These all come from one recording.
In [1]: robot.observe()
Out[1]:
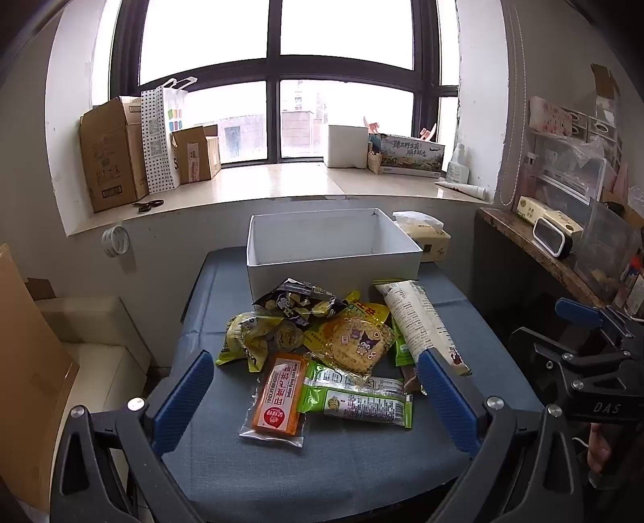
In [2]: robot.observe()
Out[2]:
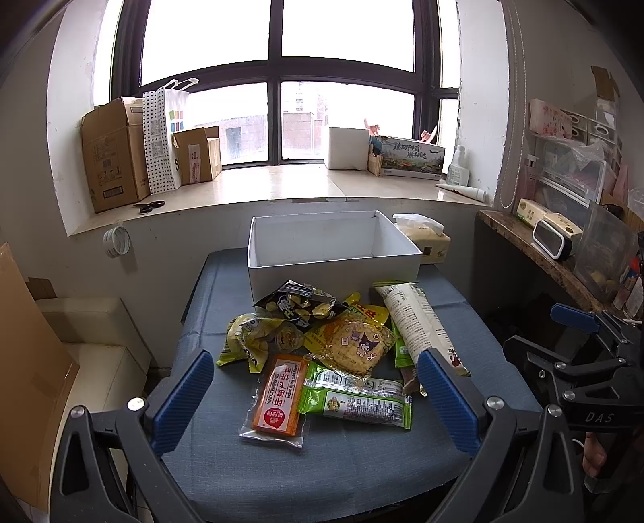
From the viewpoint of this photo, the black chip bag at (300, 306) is 13.6 inches away.
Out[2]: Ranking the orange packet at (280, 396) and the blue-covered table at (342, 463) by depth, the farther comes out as the orange packet.
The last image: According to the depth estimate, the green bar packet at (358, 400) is 11.2 inches from the camera.
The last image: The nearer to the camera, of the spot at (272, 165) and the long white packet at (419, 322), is the long white packet at (419, 322).
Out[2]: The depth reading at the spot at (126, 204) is 25.8 inches.
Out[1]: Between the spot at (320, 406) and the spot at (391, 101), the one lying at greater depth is the spot at (391, 101).
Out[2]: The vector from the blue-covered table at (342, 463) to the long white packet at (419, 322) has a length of 8.0 inches.
